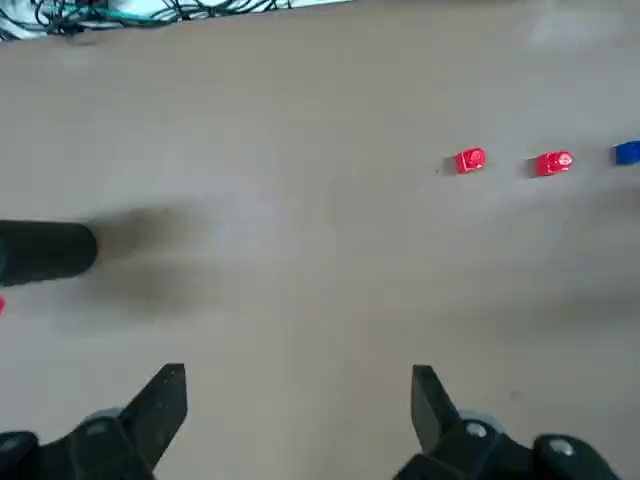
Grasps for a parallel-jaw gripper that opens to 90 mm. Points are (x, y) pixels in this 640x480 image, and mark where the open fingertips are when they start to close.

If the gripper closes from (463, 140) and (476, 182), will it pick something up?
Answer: Yes

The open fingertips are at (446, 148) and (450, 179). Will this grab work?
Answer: No

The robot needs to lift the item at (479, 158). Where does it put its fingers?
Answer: [[466, 146], [469, 177]]

